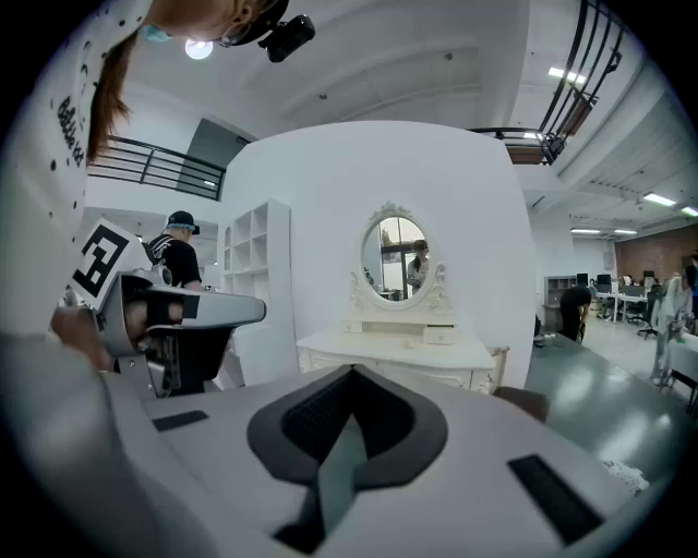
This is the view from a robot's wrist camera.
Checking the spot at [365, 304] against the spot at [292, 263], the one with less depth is the spot at [365, 304].
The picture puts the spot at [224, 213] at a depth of 2.44 metres.
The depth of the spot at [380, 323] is 1.01 metres.
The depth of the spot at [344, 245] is 1.24 metres.
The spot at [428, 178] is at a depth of 0.93 metres.
